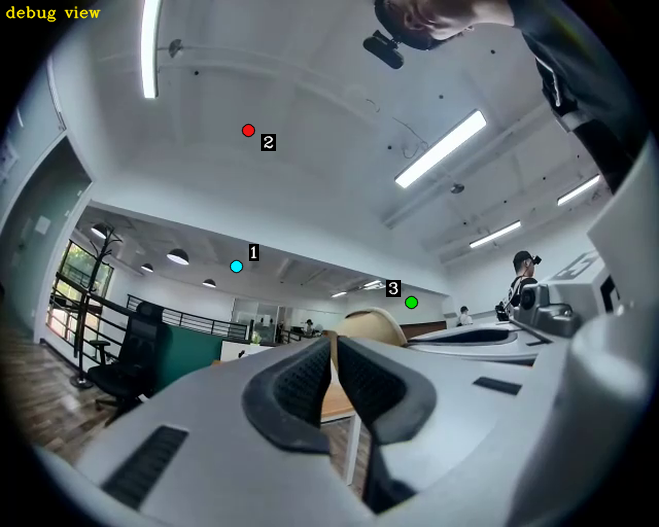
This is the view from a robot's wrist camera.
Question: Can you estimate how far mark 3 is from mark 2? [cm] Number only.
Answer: 633

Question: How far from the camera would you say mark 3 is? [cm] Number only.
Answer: 511

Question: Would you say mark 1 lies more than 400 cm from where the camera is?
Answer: Yes

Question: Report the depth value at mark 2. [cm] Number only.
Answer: 176

